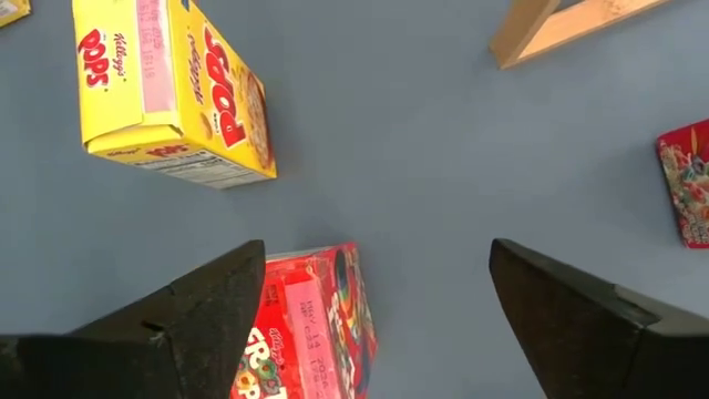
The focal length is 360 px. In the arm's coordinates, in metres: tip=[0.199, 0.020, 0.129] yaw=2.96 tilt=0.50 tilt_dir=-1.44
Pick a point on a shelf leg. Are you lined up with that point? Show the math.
Shelf leg: pixel (554, 27)
Where the gripper would land: (400, 244)
Error right in the picture ≈ 0.103 m
Error up in the picture ≈ 0.141 m
Picture right, in the arm's axes = (cos(yaw), sin(yaw)) = (cos(2.96), sin(2.96)) = (-0.984, 0.181)
Picture up, in the arm's axes = (-sin(yaw), cos(yaw)) = (-0.181, -0.984)
Move = error right * picture right + error up * picture up = 0.103 * (-0.984, 0.181) + 0.141 * (-0.181, -0.984) = (-0.127, -0.120) m
Target = tip + move = (0.199, 0.020) + (-0.127, -0.120) = (0.072, -0.100) m
Length of the move = sqrt((-0.127)^2 + (-0.120)^2) = 0.175 m
Lined up (within 0.02 m)? 0.175 >= 0.02, so no
